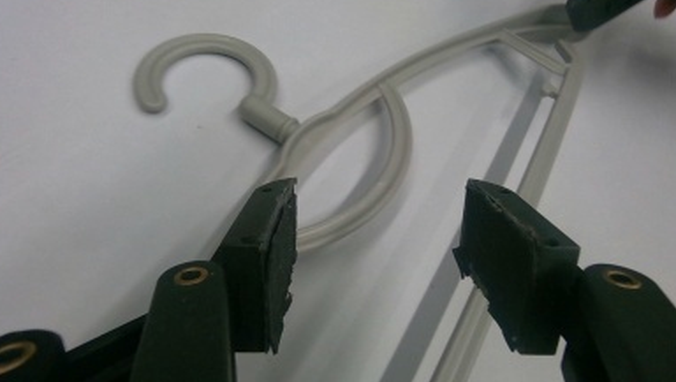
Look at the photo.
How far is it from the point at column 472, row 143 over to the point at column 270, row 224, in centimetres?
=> 16.2
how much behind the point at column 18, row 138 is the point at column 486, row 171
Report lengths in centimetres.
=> 4.5
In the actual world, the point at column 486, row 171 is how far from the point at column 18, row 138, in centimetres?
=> 21.8
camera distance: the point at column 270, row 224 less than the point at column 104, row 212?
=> yes
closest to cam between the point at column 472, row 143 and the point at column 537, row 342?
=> point at column 537, row 342
